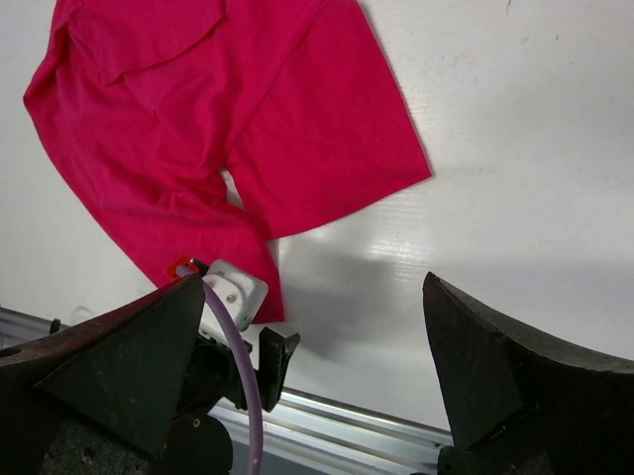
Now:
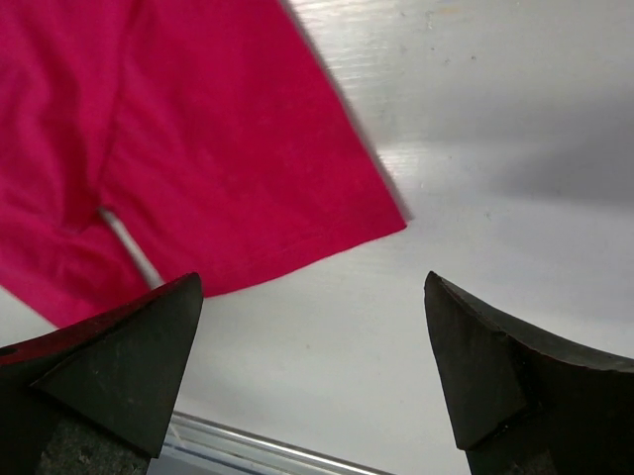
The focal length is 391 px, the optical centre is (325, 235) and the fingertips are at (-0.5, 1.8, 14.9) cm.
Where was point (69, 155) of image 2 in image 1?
[223, 124]
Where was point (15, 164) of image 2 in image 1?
[183, 127]
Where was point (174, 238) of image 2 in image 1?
[271, 188]
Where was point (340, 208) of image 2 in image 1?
[391, 165]
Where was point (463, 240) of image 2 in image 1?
[465, 188]
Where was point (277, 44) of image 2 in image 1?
[373, 67]
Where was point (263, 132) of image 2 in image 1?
[353, 116]
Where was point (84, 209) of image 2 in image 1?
[218, 160]
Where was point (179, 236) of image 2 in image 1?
[275, 186]
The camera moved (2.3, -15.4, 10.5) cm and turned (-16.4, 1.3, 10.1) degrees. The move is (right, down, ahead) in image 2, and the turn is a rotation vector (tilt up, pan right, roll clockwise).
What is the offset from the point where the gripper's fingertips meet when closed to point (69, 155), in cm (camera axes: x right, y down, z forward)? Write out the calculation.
Same point in image 1: (223, 124)
Lens distortion: small
Corrected for the turn = (223, 124) rotated by (16.4, -1.3, -10.1) degrees = (168, 12)
Parallax in y = 12 − 155 = -143 px
Pixels from centre = 12 − 235 = -223 px
Depth = (focal length × move down − pixels from centre × move ahead) ÷ parallax = (391 × (-15.4) − (-223) × 10.5) ÷ (-143) = (-6021.4 − (-2341.5)) ÷ (-143) = -3679.9 ÷ (-143) = 25.7 cm
Right of the camera ≈ -17.0 cm
Down from the camera ≈ -5.3 cm
From the fingertips = (right, down, depth) − fingertips = (-17.0, -5.3, 25.7) − (-0.5, 1.8, 14.9) = (-16.5, -7.1, 10.8) cm
Between the fingers? no
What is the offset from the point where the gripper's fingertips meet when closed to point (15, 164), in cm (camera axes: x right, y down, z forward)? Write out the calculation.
Same point in image 1: (183, 127)
Lens distortion: small
Corrected for the turn = (183, 127) rotated by (16.4, -1.3, -10.1) degrees = (125, 24)
Parallax in y = 24 − 164 = -140 px
Pixels from centre = 24 − 235 = -211 px
Depth = (focal length × move down − pixels from centre × move ahead) ÷ parallax = (391 × (-15.4) − (-211) × 10.5) ÷ (-140) = (-6021.4 − (-2215.5)) ÷ (-140) = -3805.9 ÷ (-140) = 27.2 cm
Right of the camera ≈ -21.9 cm
Down from the camera ≈ -5.0 cm
From the fingertips = (right, down, depth) − fingertips = (-21.9, -5.0, 27.2) − (-0.5, 1.8, 14.9) = (-21.4, -6.8, 12.3) cm
Between the fingers? no
